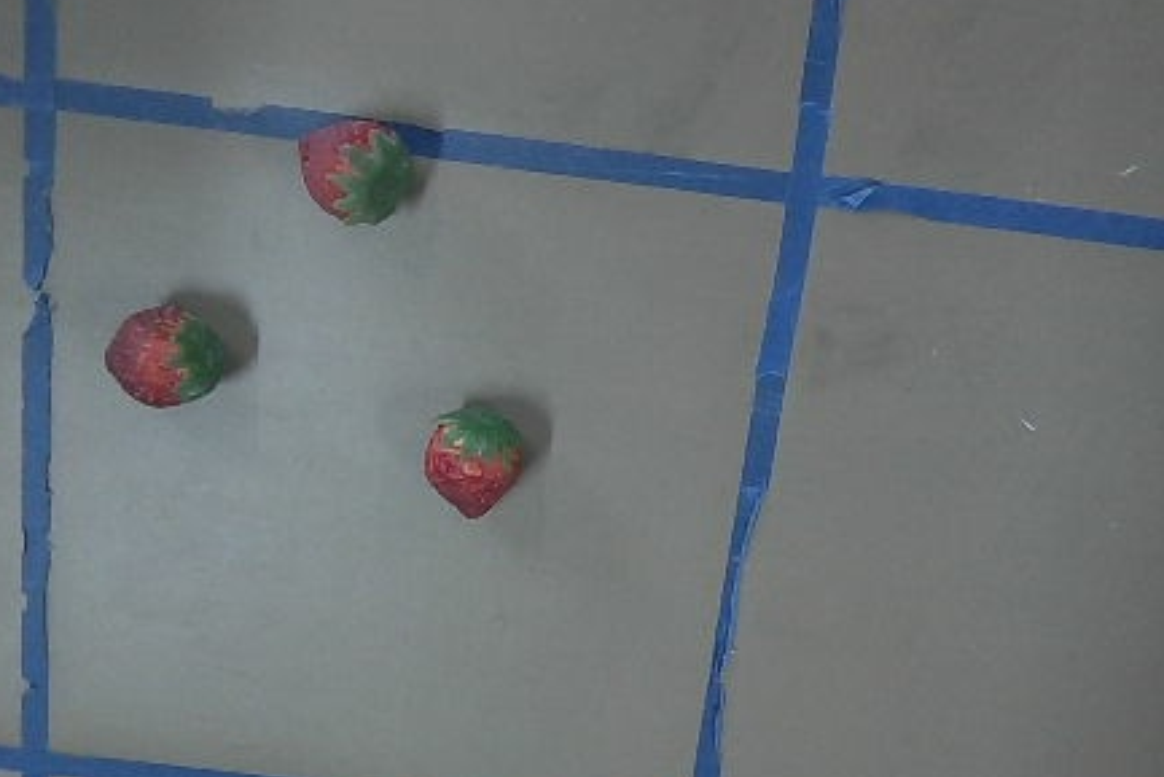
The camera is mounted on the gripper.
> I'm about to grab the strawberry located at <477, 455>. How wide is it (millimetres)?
32
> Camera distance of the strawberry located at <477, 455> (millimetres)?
393
